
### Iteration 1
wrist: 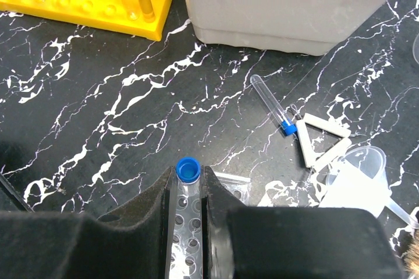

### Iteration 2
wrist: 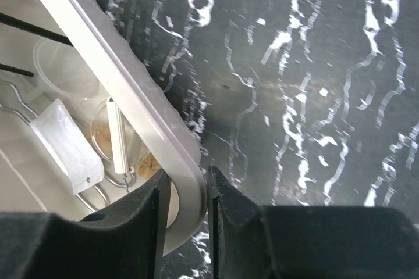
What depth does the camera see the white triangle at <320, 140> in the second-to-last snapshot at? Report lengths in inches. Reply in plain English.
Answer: In camera coordinates, the white triangle at <320, 140> in the second-to-last snapshot has a depth of 11.5 in.
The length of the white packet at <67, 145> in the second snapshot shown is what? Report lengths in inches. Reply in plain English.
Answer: The true length of the white packet at <67, 145> in the second snapshot shown, not its pixel size, is 3.8 in.
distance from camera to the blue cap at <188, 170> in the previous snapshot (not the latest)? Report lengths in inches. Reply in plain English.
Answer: From where the picture was taken, the blue cap at <188, 170> in the previous snapshot (not the latest) is about 5.3 in away.
